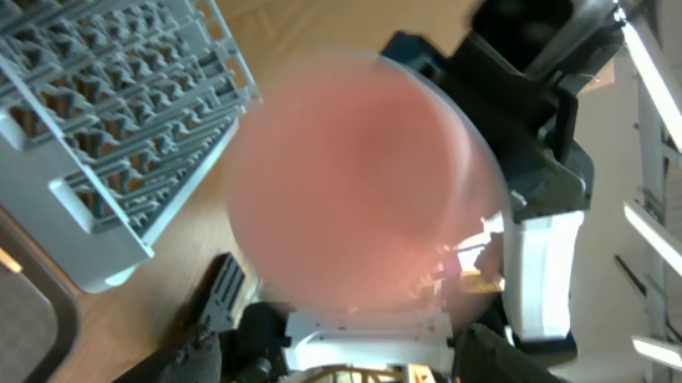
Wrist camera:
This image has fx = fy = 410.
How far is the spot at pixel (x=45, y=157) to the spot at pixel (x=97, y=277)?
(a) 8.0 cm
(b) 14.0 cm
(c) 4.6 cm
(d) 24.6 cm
b
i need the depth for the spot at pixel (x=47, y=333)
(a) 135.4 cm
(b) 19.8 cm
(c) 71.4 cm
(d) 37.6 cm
d
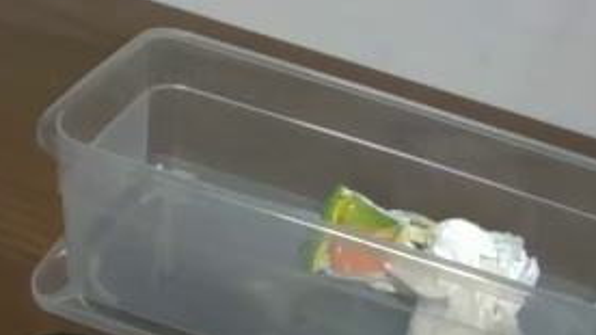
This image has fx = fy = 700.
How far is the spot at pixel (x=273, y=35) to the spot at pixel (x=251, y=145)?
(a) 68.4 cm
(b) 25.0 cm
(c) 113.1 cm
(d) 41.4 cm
b
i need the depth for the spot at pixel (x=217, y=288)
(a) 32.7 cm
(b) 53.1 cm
a
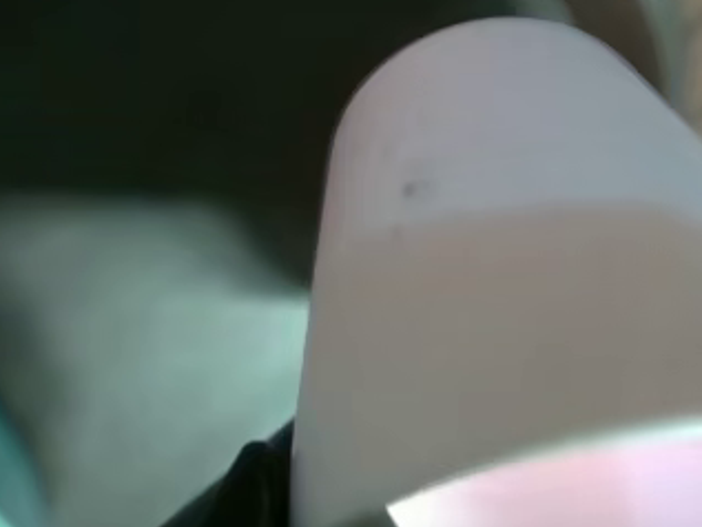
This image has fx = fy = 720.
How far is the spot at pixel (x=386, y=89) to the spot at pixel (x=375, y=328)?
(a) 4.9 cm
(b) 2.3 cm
a
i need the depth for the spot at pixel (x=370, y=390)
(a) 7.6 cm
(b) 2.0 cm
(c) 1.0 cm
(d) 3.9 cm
a
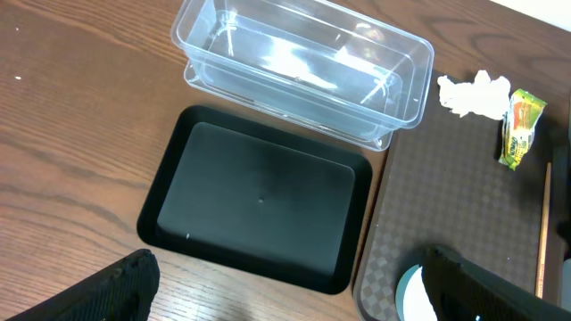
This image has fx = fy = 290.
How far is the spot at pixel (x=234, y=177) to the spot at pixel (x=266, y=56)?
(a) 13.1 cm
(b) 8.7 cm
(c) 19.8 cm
c
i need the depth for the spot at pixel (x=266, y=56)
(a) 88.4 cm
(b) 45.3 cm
b
